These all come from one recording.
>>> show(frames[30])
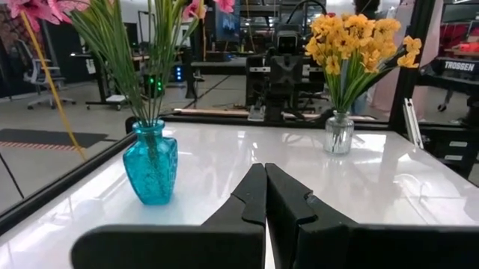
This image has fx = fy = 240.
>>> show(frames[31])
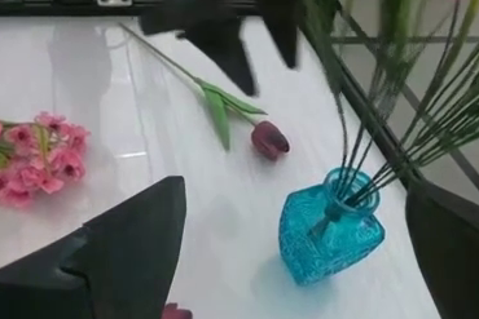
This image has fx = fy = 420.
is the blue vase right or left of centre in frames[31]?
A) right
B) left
A)
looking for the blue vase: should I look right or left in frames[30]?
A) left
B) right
A)
